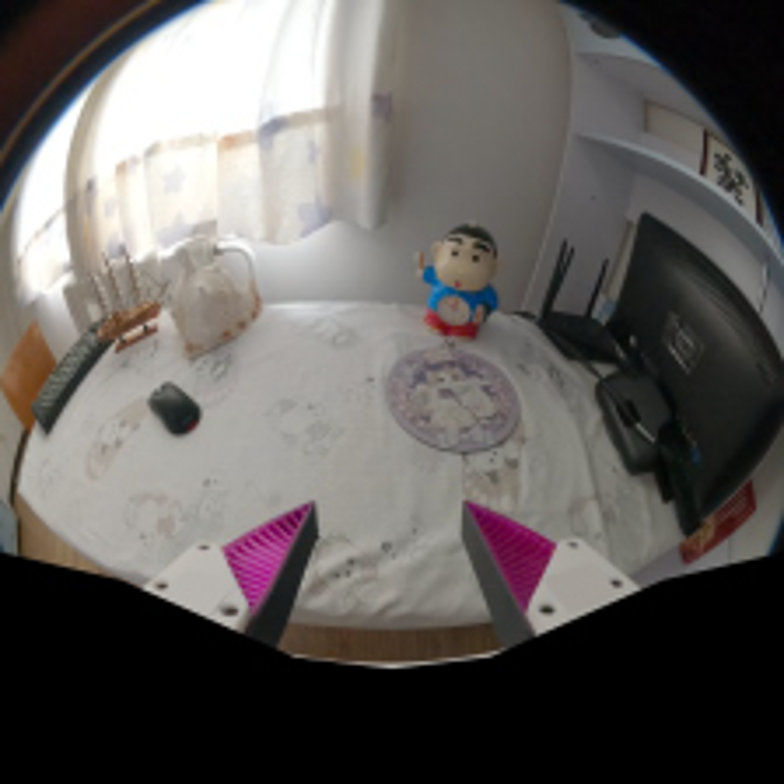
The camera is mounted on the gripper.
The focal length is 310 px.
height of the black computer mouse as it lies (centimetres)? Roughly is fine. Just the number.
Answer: 3
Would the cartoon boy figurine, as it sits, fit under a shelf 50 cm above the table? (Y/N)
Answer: Y
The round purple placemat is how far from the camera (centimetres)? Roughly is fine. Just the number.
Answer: 49
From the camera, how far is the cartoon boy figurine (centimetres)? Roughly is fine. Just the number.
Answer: 53
